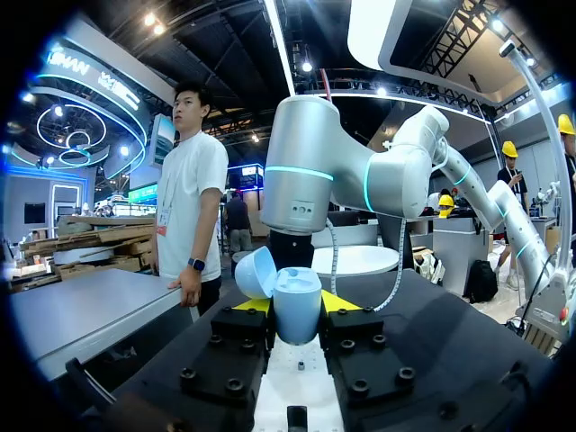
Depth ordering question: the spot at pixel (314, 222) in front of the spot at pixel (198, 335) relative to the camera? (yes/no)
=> yes
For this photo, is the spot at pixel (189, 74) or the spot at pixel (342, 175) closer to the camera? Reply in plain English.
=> The spot at pixel (342, 175), by the look of it.
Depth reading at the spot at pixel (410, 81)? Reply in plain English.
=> The spot at pixel (410, 81) sits about 2.48 meters away.
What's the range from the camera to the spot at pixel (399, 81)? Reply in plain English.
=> Roughly 2.60 meters from the viewpoint.
